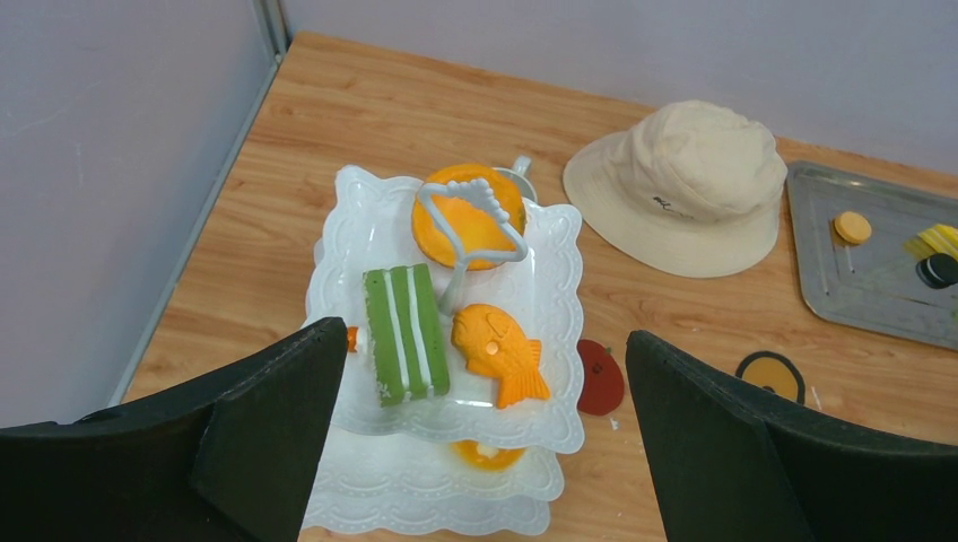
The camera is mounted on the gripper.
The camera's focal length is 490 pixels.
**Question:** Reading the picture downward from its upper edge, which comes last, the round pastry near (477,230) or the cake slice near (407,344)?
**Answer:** the cake slice

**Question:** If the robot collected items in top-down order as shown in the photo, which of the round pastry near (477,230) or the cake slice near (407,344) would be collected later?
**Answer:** the cake slice

